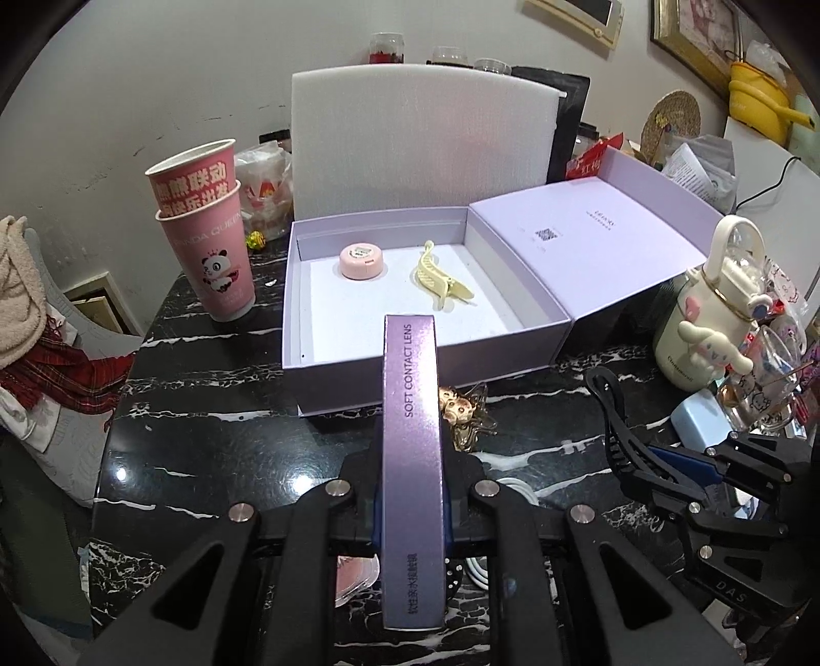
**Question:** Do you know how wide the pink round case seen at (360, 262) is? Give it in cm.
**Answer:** about 5.0 cm

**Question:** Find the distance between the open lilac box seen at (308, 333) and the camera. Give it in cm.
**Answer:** about 28.3 cm

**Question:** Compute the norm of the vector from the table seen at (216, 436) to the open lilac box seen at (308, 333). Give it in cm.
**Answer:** about 12.6 cm

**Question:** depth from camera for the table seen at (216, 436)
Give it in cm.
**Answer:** about 21.0 cm

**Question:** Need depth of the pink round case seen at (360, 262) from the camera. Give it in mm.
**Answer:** about 328 mm

